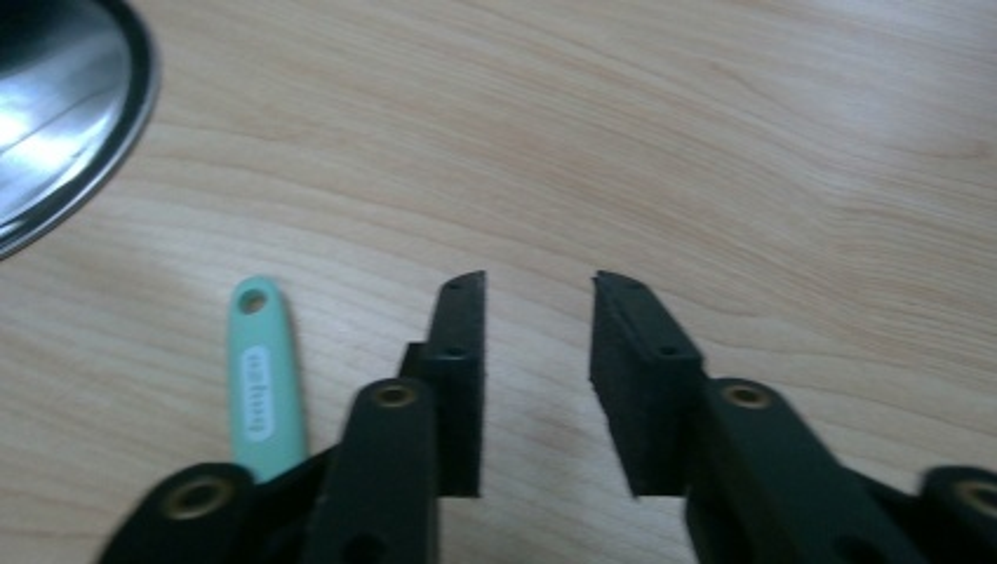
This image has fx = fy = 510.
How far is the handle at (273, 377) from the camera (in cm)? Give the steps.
Real size: about 1.8 cm
Edges: (228, 381), (298, 375)
Apparent size = sqrt((298 - 228)^2 + (381 - 375)^2) = 70 px
Distance = focal length * real size / apparent size = 510 * 1.8 / 70 = 13.1 cm
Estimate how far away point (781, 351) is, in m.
0.15
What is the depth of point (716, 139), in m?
0.18
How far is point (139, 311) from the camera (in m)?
0.14
